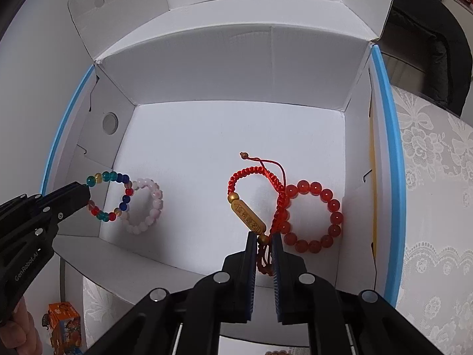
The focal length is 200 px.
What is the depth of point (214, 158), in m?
0.235
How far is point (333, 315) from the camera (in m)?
0.054
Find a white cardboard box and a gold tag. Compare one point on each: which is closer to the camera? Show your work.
White cardboard box: at (269, 66), depth ~ 18.6 cm
Gold tag: at (254, 223), depth ~ 13.1 cm
Comparison: 13.1 < 18.6
Closer: gold tag
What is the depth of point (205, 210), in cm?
22.2
